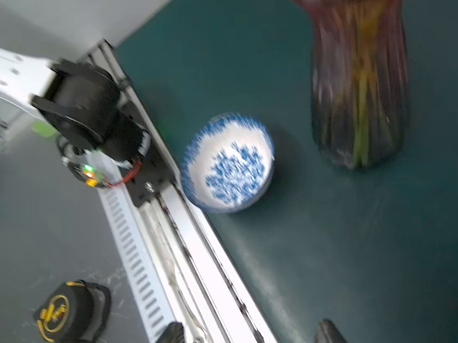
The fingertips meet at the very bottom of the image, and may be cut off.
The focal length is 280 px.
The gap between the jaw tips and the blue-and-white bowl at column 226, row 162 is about 29 centimeters.
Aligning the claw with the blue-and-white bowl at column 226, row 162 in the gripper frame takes 2 centimeters to the left and 6 centimeters down.
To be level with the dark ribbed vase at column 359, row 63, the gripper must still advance 20 centimeters.
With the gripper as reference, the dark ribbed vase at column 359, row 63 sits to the right.
